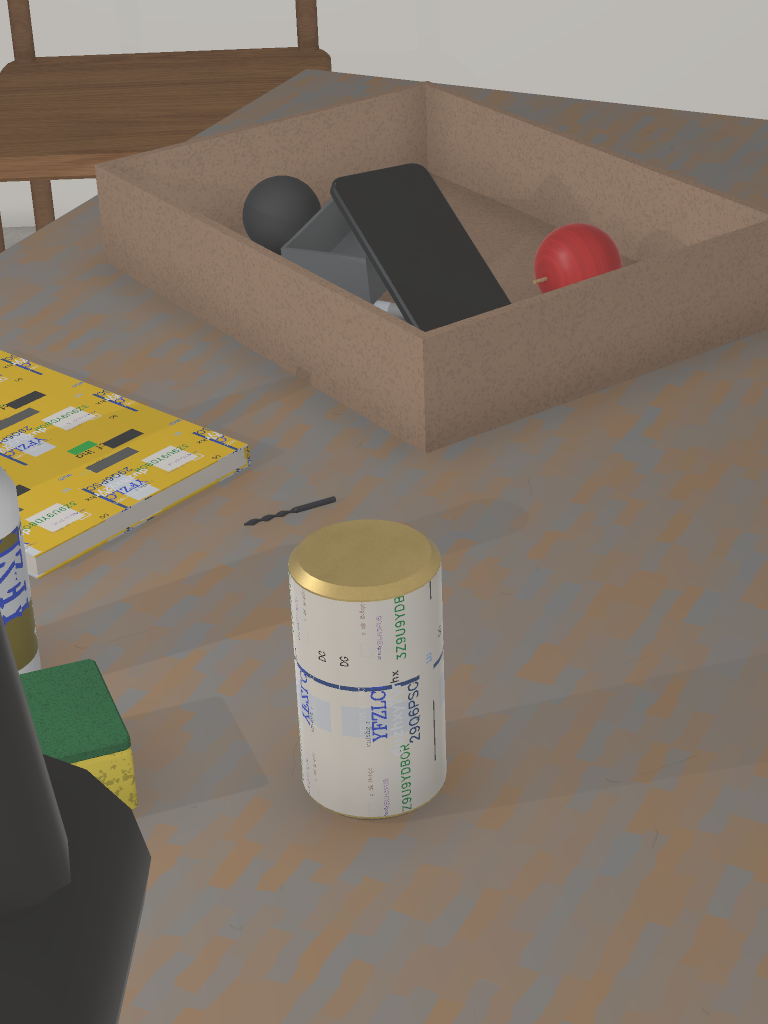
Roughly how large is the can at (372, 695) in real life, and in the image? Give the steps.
True size ~ 13.4 cm
Opposite edges: (361, 520), (381, 819)
Size in pixels = sqrt((381 - 361)**2 + (819 - 520)**2) = 300 px
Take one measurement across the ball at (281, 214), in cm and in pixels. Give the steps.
True size ~ 4.6 cm
Opposite edges: (252, 189), (299, 229)
Size in pixels = sqrt((299 - 252)**2 + (229 - 189)**2) = 62 px
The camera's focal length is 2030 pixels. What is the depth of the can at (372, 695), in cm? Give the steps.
Depth = focal length * true size / size in pixels = 2030 * 13.4 / 300 = 90.7 cm
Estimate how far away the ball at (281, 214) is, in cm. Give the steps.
Depth = focal length * true size / size in pixels = 2030 * 4.6 / 62 = 150.6 cm
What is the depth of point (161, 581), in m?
1.099
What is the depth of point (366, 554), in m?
0.874
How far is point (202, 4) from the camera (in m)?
3.290
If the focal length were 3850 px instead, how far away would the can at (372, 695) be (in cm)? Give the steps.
Depth = focal length * true size / size in pixels = 3850 * 13.4 / 300 = 172.0 cm
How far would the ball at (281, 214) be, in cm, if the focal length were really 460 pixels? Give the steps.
Depth = focal length * true size / size in pixels = 460 * 4.6 / 62 = 34.1 cm
